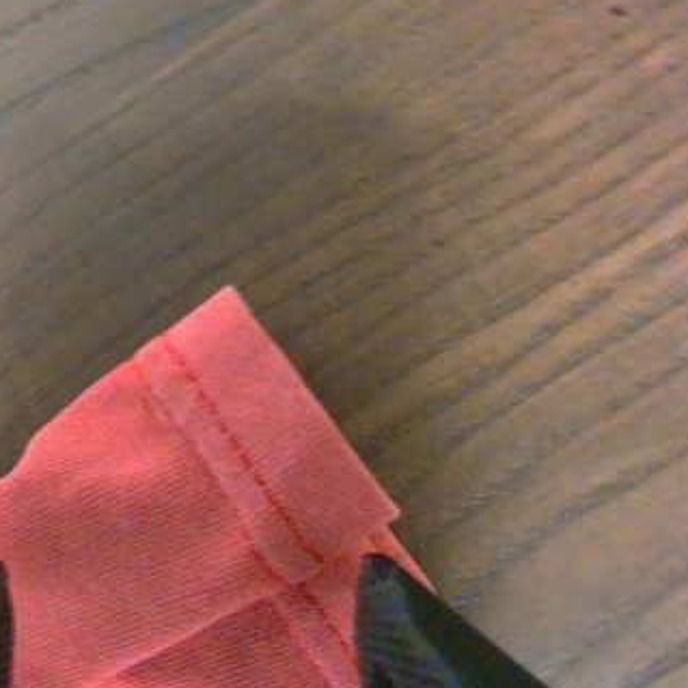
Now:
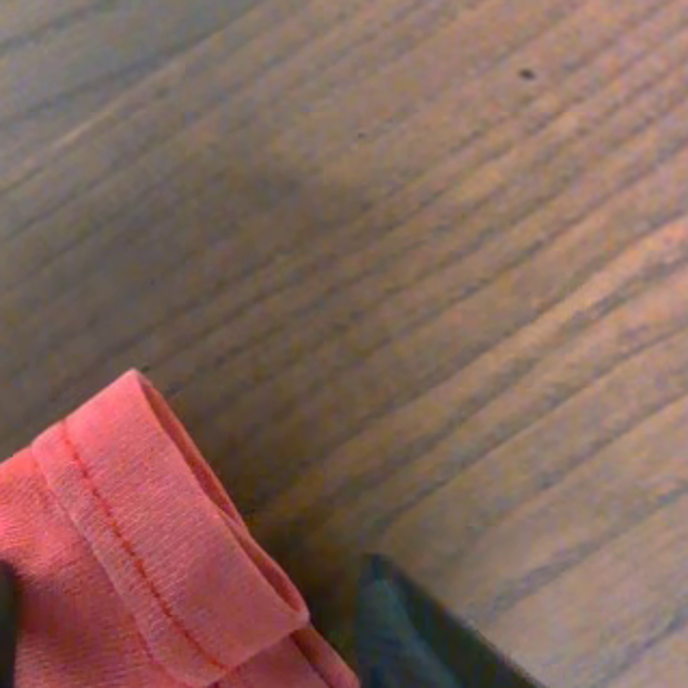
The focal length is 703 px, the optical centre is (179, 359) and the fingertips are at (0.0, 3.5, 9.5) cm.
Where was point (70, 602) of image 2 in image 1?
[171, 501]
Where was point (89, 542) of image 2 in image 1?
[194, 441]
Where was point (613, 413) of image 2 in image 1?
[687, 341]
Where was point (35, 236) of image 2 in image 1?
[133, 163]
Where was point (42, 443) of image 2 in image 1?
[145, 353]
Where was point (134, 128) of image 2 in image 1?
[228, 62]
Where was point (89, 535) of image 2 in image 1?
[194, 434]
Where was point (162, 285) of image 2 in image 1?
[253, 212]
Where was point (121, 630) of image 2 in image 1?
[222, 526]
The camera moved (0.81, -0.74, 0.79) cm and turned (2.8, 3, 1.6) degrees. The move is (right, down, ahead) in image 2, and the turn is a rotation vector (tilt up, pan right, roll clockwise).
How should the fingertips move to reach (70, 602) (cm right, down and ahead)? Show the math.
In image 1: (171, 501)
Lens distortion: small
Corrected for the turn = (171, 501) rotated by (-2.8, -3, -1.6) degrees = (138, 538)
Parallax in x = 138 - 70 = 68 px
Pixels from centre = 138 - 179 = -41 px
Depth = (focal length * move right - pixels from centre * move ahead) / parallax = (703 * 0.81 - (-41) * 0.79) / 68 = (569.43 - (-32.39)) / 68 = 601.82 / 68 = 8.9 cm
Right of the camera = (x - centre x) * depth / focal length = (70 - 179) * 8.9 / 703 = -1.4 cm
Down from the camera = (y - centre y) * depth / focal length = (602 - 359) * 8.9 / 703 = 3.1 cm
From the fingertips = (right, down, depth) - fingertips = (-1.4, 3.1, 8.9) - (0.0, 3.5, 9.5) = (-1.4, -0.4, -0.6) cm
Between the fingers? yes
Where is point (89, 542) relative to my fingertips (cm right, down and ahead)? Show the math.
In image 1: (194, 441)
Lens distortion: small
Corrected for the turn = (194, 441) rotated by (-2.8, -3, -1.6) degrees = (160, 476)
Parallax in x = 160 - 89 = 71 px
Pixels from centre = 160 - 179 = -19 px
Depth = (focal length * move right - pixels from centre * move ahead) / parallax = (703 * 0.81 - (-19) * 0.79) / 71 = (569.43 - (-15.01)) / 71 = 584.44 / 71 = 8.2 cm
Right of the camera = (x - centre x) * depth / focal length = (89 - 179) * 8.2 / 703 = -1.0 cm
Down from the camera = (y - centre y) * depth / focal length = (542 - 359) * 8.2 / 703 = 2.1 cm
From the fingertips = (right, down, depth) - fingertips = (-1.0, 2.1, 8.2) - (0.0, 3.5, 9.5) = (-1.0, -1.4, -1.3) cm
Between the fingers? maybe
